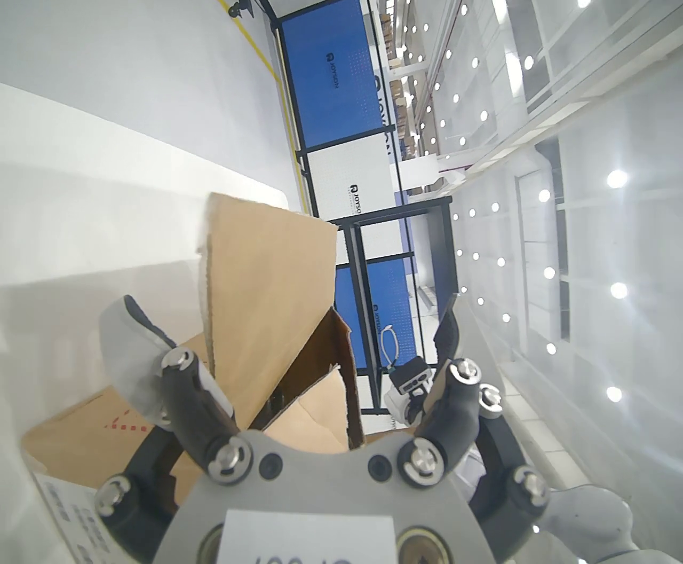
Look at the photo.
| the white sticker located at <306, 534> z-depth (m) | 0.05 |
| depth of the white label located at <69, 502> (m) | 0.15 |
| the white sticker located at <306, 534>–the white label located at <69, 502> distance (m) | 0.23 |
| depth difference (pixel <484, 62> farther than pixel <271, 9>) (m) | 1.63 |
| depth of pixel <601, 250> (m) | 3.63 |
| Euclidean pixel <292, 107>–pixel <484, 62> (m) | 3.94 |
| line length pixel <376, 255> to pixel <459, 205> (m) | 4.25 |
